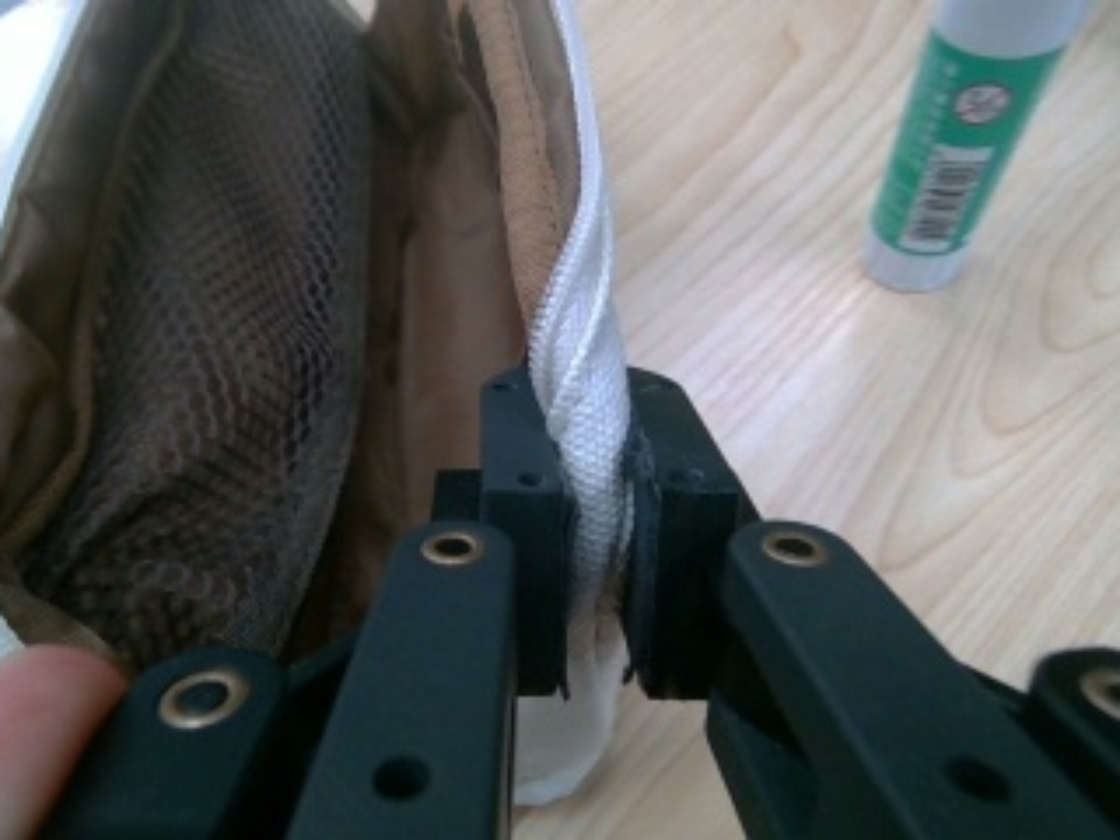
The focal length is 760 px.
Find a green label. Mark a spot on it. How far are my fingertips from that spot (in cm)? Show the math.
Where the fingertips would meet: pixel (569, 463), depth ≈ 11.2 cm
Green label: pixel (978, 92), depth ≈ 15.2 cm
Ahead = object depth − fingertip depth = 15.2 − 11.2 = 4.0 cm
Right of the fingertips ≈ 8.7 cm
Down from the fingertips ≈ -7.3 cm
Distance = √(ahead² + right² + down²) = √(4.0² + 8.7² + (-7.3)²) = 12.0 cm
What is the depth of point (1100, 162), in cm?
21.4
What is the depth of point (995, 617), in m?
0.16
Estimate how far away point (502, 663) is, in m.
0.06
